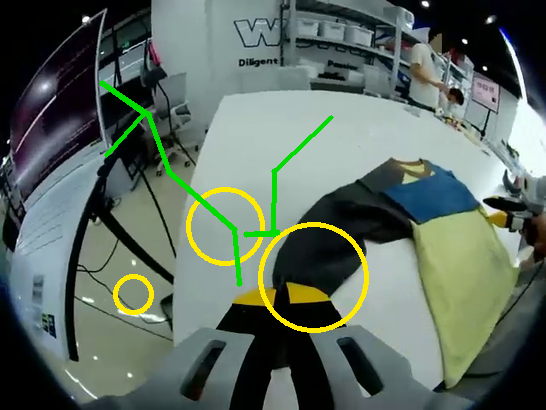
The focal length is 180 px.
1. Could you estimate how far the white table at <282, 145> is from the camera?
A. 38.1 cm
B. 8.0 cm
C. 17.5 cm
A
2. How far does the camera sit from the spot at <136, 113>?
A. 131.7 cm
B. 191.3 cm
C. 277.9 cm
A
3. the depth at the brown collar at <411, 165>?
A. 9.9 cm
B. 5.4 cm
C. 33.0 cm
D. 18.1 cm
C
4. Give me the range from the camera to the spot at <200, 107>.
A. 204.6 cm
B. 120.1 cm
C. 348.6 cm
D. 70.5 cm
A
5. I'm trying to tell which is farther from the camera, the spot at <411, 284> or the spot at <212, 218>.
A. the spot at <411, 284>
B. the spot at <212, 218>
B
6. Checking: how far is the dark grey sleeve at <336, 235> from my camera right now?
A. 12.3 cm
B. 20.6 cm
B
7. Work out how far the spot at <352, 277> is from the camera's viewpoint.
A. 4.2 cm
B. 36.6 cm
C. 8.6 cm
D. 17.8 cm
D
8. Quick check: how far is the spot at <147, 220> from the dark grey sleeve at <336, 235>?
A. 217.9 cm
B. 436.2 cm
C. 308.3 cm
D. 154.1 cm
D
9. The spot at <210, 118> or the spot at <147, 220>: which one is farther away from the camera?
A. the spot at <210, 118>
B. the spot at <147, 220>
A
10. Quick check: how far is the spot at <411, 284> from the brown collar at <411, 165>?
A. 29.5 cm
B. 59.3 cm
A
